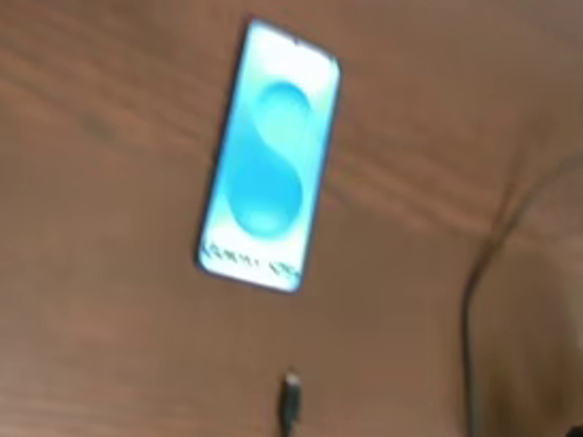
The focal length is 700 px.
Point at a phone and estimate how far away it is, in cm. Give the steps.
Pixel: (268, 177)
Edges: (246, 280), (298, 39)
Size in the image = √((298 - 246)² + (280 - 39)²) = 247 px
Real size ≈ 15.7 cm
Depth = focal length · real size / size in the image = 700 · 15.7 / 247 = 44.5 cm
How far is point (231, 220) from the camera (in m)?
0.414
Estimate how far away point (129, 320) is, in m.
0.389
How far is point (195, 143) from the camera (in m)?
0.413
